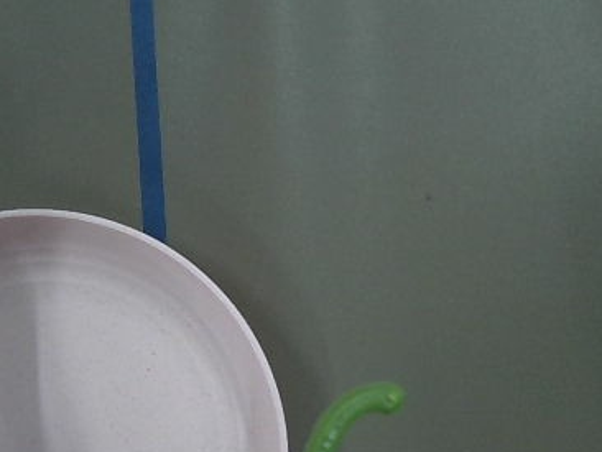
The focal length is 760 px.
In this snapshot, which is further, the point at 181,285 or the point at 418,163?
the point at 418,163

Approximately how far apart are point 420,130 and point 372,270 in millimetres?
65

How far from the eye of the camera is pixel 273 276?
332mm

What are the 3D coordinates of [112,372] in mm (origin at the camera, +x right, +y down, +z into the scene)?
(-80, 62, 317)

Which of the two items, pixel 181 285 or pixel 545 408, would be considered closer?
pixel 181 285

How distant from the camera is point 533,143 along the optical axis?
348 millimetres

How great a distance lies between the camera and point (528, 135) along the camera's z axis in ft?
1.142

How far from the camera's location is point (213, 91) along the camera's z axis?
13.34 inches

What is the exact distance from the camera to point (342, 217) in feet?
1.107

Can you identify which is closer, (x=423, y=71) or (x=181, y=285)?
(x=181, y=285)

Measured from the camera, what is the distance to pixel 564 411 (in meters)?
0.336

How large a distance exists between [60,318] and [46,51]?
11.7cm

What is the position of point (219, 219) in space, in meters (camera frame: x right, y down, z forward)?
(-0.036, -0.003, 0.333)

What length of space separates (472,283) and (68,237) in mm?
174

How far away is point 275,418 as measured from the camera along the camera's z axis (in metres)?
0.299

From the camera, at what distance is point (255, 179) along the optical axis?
1.102 ft

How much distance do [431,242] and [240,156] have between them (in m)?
0.091

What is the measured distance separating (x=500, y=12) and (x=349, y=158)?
0.094m

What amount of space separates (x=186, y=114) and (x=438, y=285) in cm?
13.3

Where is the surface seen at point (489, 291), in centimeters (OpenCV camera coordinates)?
(8.2, 2.9, 33.9)

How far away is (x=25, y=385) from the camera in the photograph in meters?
0.314
